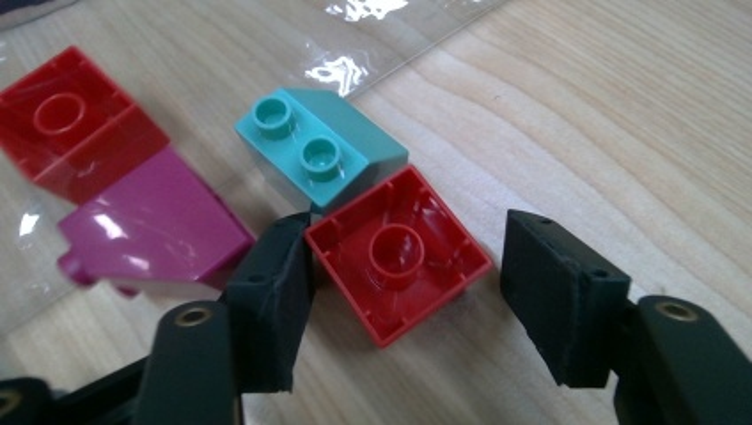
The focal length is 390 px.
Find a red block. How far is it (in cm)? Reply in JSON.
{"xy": [399, 255], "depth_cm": 8.6}
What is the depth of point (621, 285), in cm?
6.3
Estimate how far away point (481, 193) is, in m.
0.117
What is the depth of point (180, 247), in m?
0.080
